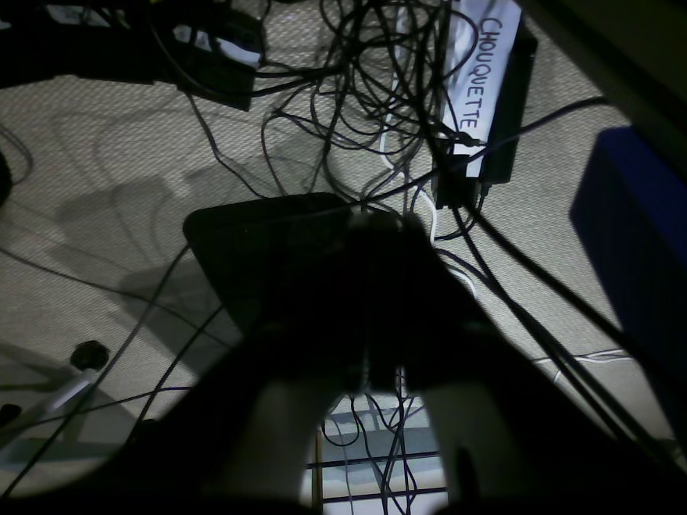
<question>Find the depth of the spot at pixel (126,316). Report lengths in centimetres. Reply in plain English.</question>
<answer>In camera coordinates, the spot at pixel (126,316) has a depth of 67.6 centimetres.</answer>
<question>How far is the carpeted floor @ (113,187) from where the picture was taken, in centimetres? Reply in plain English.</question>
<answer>The carpeted floor @ (113,187) has a depth from the camera of 52.3 centimetres.</answer>
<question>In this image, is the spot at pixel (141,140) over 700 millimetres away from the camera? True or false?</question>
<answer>False</answer>
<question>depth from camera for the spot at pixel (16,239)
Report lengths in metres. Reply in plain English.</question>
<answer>In this image, the depth of the spot at pixel (16,239) is roughly 0.583 metres.</answer>
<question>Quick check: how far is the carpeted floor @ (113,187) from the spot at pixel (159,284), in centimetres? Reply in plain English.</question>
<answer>The direct distance between the carpeted floor @ (113,187) and the spot at pixel (159,284) works out to 16.2 centimetres.</answer>
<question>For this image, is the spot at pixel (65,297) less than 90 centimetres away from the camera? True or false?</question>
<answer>True</answer>
